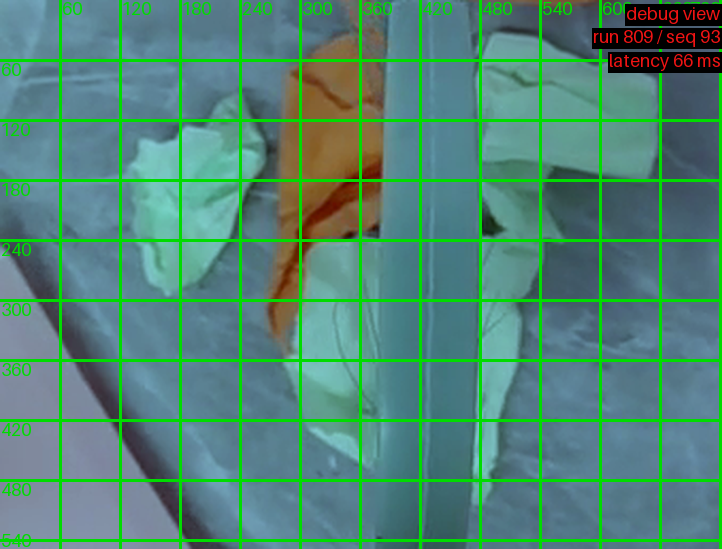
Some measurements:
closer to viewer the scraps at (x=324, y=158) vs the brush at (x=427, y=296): brush
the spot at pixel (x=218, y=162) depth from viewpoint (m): 0.291
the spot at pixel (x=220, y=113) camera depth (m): 0.294
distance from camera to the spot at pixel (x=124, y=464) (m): 0.292
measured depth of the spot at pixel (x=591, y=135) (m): 0.272
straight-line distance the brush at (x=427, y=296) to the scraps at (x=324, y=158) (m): 0.210
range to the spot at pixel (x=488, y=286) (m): 0.269
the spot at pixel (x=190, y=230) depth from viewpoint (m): 0.292
